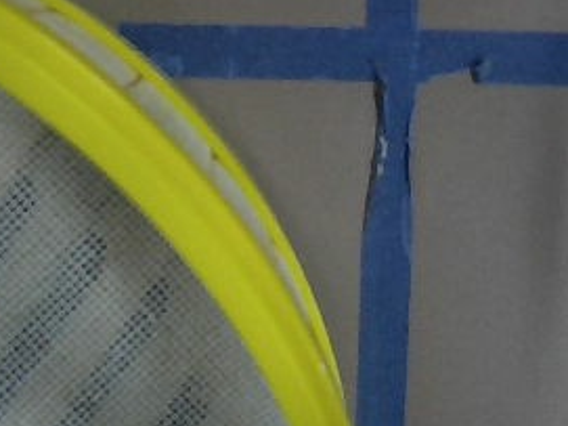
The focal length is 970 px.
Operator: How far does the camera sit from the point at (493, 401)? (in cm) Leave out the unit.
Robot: 19.5
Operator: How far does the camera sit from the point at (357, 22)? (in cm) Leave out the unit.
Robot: 18.1
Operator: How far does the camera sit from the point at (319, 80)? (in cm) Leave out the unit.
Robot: 18.3
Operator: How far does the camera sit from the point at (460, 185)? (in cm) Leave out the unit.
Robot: 18.7
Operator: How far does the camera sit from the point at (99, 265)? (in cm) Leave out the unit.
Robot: 16.0
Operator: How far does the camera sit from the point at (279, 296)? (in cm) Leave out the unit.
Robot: 12.7
